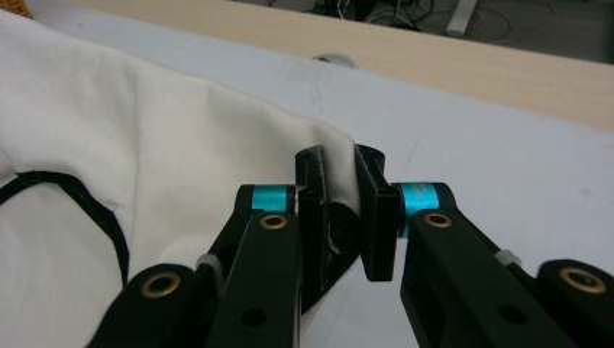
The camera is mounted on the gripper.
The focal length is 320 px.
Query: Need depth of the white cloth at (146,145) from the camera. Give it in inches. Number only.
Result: 6.2
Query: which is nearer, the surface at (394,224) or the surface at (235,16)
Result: surface at (394,224)
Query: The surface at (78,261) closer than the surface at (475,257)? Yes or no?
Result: no
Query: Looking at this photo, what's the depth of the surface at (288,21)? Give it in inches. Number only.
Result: 13.4
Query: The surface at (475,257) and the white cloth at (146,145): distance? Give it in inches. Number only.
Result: 5.9
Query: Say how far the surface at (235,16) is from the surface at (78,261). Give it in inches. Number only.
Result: 11.6
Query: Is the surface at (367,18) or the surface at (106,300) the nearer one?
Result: surface at (106,300)
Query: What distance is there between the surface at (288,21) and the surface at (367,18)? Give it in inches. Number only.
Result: 51.1
